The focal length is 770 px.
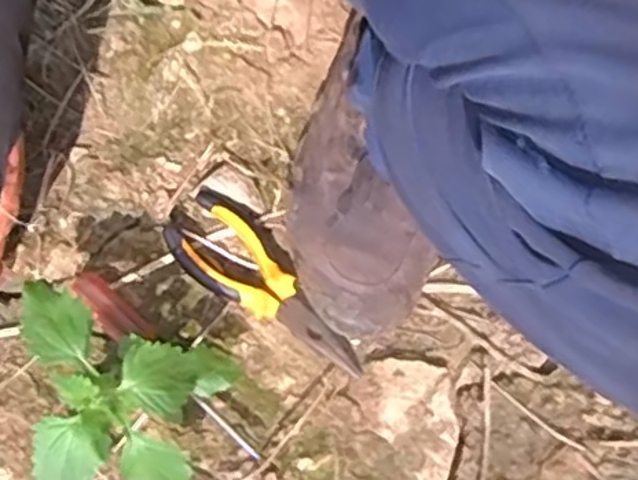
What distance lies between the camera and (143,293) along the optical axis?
529 millimetres

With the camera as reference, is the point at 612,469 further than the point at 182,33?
No

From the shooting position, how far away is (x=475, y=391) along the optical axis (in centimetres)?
51.3

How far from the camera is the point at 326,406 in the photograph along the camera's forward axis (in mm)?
516

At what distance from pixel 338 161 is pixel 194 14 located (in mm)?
188

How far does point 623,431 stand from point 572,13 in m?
0.382

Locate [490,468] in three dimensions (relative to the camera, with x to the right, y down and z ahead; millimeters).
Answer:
(110, 146, 495)

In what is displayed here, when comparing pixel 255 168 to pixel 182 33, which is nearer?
pixel 255 168

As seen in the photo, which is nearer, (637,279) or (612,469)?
(637,279)

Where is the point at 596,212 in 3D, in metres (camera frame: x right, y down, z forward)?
(0.058, -0.006, 0.164)

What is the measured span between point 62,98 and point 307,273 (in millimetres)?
233

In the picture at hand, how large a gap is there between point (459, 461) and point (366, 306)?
117mm

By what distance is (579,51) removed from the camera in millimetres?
177

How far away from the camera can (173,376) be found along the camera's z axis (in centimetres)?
41.7

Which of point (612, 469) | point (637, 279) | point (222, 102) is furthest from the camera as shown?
point (222, 102)

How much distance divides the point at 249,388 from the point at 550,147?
1.225ft

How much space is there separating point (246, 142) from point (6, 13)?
189mm

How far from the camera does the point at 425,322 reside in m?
0.527

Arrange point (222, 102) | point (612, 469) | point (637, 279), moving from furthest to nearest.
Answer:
1. point (222, 102)
2. point (612, 469)
3. point (637, 279)

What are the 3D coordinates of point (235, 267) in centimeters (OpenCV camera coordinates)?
(-5.7, 1.9, 52.6)

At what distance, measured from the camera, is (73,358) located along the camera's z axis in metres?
0.426

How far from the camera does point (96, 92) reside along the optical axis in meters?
0.573

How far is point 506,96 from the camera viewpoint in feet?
0.650
